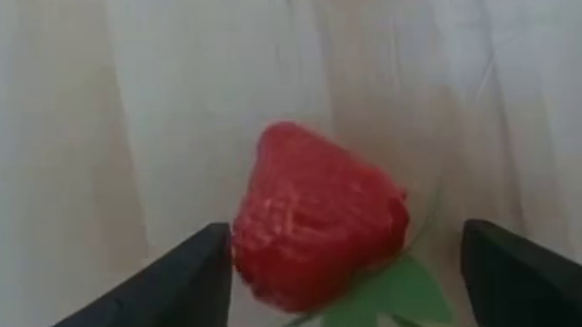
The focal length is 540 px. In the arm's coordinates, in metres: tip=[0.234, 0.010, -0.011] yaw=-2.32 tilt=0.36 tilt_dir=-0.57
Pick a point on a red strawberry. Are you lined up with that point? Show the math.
Red strawberry: at (319, 227)
Spot straight below the gripper: (350, 241)
Error right in the picture ≈ -0.006 m
Error up in the picture ≈ 0.005 m
Picture right, in the arm's axes = (cos(yaw), sin(yaw)) = (cos(-2.32), sin(-2.32)) = (-0.681, -0.732)
Picture up, in the arm's axes = (-sin(yaw), cos(yaw)) = (0.732, -0.681)
Move = error right * picture right + error up * picture up = -0.006 * (-0.681, -0.732) + 0.005 * (0.732, -0.681) = (0.008, 0.001) m
Goal = tip + move = (0.234, 0.010) + (0.008, 0.001) = (0.242, 0.011) m
Length of the move = sqrt(0.008^2 + 0.001^2) = 0.008 m
Lined up (within 0.02 m)? 0.008 < 0.02, so yes
